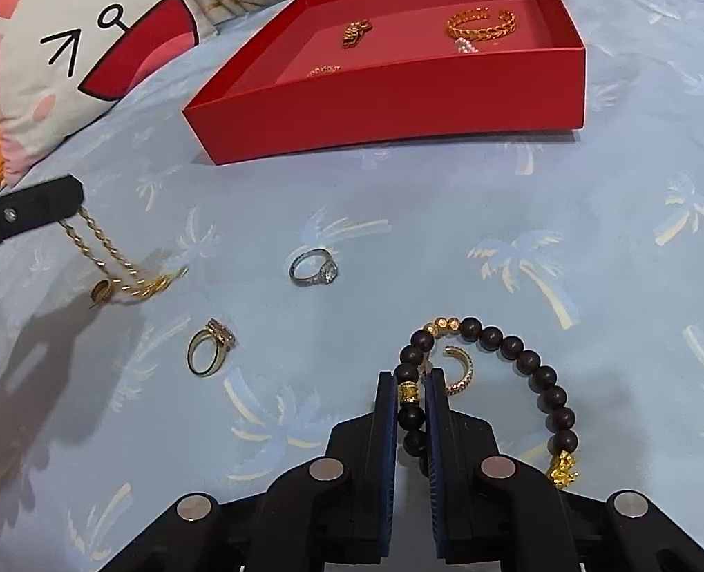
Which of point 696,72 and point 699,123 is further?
point 696,72

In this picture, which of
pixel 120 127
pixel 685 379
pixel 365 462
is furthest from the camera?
pixel 120 127

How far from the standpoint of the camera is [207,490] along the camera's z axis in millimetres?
136

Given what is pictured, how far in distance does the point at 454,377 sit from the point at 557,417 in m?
0.038

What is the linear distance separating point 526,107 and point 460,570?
207 mm

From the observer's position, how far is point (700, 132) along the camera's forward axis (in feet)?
0.606

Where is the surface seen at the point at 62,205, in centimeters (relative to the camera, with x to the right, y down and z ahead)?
(-12.9, -3.4, 15.4)

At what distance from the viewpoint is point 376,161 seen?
0.765 feet

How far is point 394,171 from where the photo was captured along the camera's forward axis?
0.223m

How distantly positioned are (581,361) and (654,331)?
3.3 centimetres

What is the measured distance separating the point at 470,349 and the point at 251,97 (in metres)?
0.185

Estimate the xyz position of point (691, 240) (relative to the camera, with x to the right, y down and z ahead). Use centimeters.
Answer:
(14.9, -2.0, 14.5)

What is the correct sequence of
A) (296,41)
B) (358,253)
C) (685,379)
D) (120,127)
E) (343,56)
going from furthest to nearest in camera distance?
(120,127) > (296,41) > (343,56) > (358,253) > (685,379)

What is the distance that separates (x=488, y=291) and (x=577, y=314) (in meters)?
0.036

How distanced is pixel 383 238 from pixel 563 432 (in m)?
0.114

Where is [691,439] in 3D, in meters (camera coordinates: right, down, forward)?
(0.107, 0.051, 0.098)

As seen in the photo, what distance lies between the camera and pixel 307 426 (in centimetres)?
14.3

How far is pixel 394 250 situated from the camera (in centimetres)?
18.5

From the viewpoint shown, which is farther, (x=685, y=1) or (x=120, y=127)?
(x=120, y=127)

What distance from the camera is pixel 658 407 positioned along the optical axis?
110 mm

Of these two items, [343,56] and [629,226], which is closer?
[629,226]

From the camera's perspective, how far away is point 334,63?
13.07 inches

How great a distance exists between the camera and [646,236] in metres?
0.153
